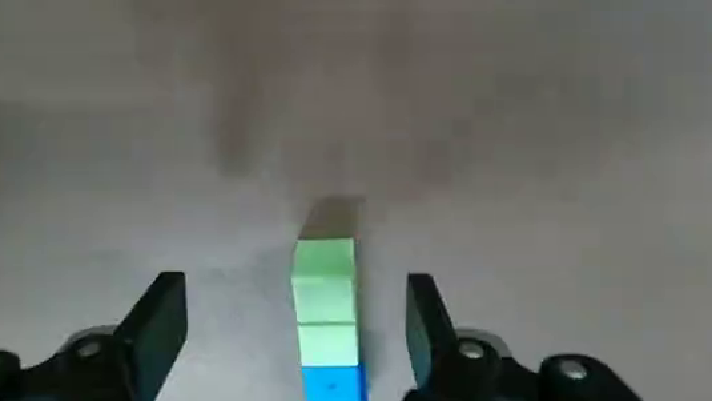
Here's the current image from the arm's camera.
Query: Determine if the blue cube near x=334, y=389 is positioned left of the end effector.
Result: No
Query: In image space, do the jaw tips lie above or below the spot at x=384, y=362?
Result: Above
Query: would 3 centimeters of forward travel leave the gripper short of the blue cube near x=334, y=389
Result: No
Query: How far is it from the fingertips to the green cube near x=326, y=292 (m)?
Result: Approximately 0.010 meters
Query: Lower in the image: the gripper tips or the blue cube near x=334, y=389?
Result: The blue cube near x=334, y=389
